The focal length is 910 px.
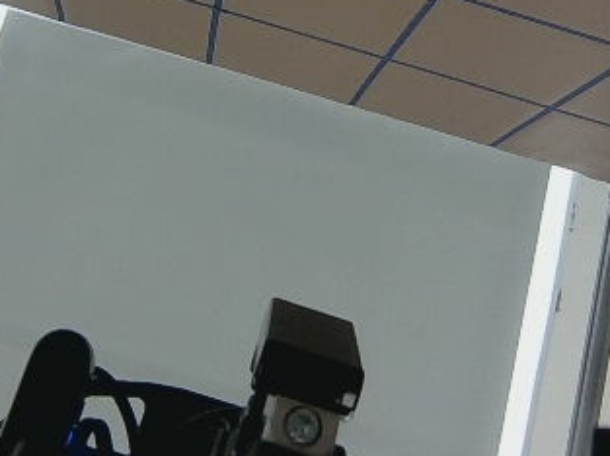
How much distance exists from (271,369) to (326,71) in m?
1.100

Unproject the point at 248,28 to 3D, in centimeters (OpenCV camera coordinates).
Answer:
(-7.8, -27.8, 124.0)

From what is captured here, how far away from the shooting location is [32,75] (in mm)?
2497

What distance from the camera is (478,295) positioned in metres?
2.612

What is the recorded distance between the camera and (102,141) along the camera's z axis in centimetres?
250.4

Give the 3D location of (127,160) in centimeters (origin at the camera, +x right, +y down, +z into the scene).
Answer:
(-49.5, -18.7, 250.8)

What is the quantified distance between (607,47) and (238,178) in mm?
1592

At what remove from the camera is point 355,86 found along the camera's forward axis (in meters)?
1.374

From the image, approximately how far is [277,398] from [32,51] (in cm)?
242.8

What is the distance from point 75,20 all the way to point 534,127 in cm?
72.4

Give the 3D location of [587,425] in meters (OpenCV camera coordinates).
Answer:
(0.462, 0.321, 1.555)

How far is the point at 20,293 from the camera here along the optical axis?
2430mm

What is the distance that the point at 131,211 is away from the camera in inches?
98.25

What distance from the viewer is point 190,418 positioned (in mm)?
318

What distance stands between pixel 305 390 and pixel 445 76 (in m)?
1.037

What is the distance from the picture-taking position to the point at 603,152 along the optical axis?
141.5cm

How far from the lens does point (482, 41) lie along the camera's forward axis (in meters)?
1.107
